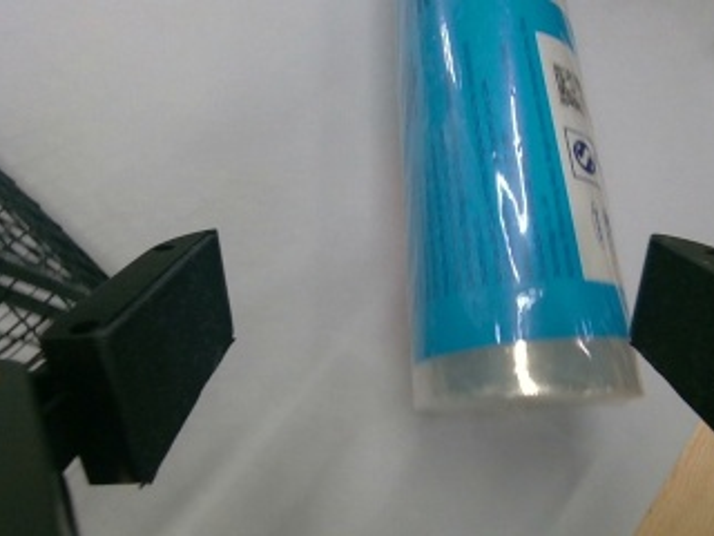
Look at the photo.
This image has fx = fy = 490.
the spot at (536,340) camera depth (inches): 4
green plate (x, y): Green plate not visible.
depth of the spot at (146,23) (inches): 8
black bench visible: False.
